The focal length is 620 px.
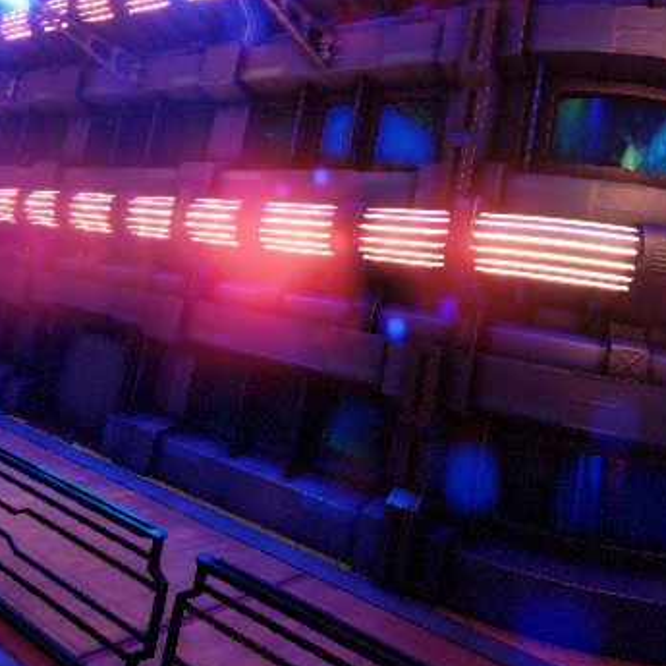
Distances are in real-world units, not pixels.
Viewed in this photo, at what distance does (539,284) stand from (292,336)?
3.81 meters

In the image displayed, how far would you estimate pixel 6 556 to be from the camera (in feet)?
23.3

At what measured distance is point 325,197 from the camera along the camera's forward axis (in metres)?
9.38

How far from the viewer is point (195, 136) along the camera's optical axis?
40.4 feet

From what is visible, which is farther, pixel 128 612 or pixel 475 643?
pixel 475 643

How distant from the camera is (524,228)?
7.07m

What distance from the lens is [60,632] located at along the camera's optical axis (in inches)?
232

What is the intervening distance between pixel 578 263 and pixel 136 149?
10.1m

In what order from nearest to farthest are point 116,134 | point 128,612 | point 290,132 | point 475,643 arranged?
1. point 128,612
2. point 475,643
3. point 290,132
4. point 116,134

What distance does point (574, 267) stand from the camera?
22.6ft

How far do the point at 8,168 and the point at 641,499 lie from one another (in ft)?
49.1

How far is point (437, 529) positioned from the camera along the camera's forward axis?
26.2 ft

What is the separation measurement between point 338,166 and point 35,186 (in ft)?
24.1

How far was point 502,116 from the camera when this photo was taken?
27.1ft

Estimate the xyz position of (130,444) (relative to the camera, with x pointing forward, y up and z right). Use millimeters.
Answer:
(11070, -1802, -3439)

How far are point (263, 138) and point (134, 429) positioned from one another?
18.6 ft

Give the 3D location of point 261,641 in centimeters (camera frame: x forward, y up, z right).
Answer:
(634, -282, -66)

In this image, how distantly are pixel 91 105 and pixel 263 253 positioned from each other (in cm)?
736

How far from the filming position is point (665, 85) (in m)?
7.67

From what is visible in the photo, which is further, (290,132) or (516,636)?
(290,132)

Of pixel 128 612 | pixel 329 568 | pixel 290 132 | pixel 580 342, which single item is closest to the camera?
pixel 128 612

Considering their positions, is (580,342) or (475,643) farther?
(580,342)

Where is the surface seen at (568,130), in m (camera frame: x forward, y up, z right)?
(8.20, 2.86, 3.30)
